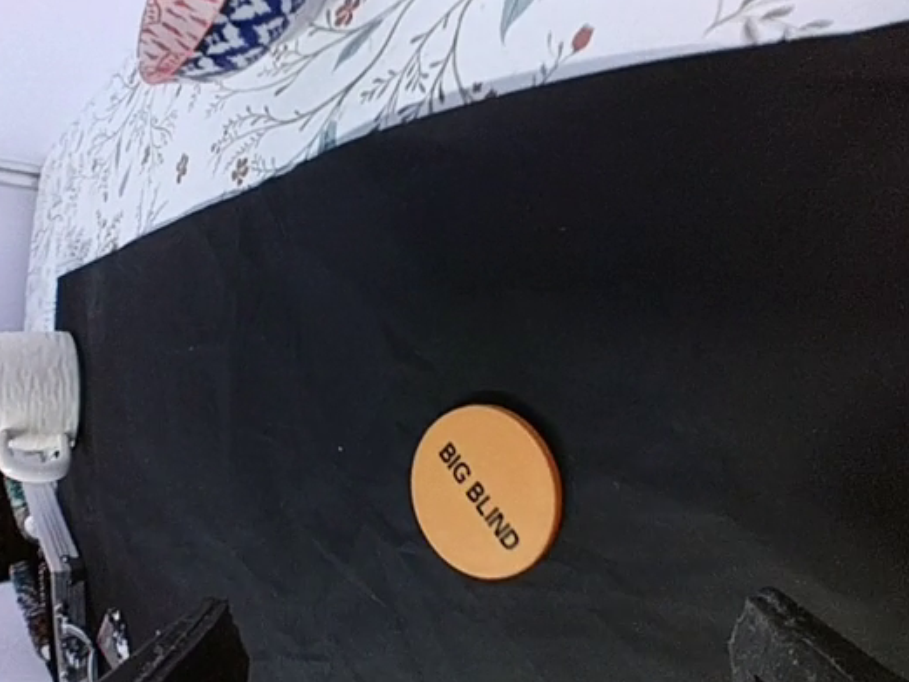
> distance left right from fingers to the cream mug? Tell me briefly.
For the cream mug: 34.8 cm to the left.
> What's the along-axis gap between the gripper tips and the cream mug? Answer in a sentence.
The cream mug is 25.5 cm ahead.
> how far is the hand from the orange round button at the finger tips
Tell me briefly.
roughly 6.4 cm
